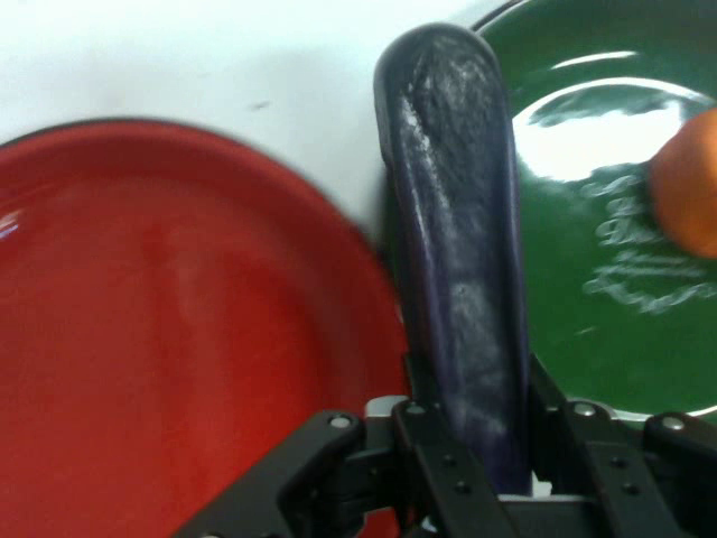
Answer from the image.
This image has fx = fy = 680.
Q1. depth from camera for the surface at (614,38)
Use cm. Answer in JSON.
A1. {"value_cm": 30.7}

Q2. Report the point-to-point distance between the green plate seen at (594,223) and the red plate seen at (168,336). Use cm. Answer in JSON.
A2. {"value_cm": 19.5}

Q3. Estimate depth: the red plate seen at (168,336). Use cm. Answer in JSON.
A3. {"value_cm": 30.0}

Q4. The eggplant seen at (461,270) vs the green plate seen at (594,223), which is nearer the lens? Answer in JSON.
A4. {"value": "eggplant"}

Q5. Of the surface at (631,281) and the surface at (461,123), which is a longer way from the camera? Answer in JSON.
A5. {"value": "surface at (631,281)"}

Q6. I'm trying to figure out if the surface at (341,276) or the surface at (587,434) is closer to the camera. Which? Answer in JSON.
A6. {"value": "surface at (587,434)"}

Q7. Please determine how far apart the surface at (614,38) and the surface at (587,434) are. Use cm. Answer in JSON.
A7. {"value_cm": 23.6}

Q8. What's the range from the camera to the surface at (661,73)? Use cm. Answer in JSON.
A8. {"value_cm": 31.1}

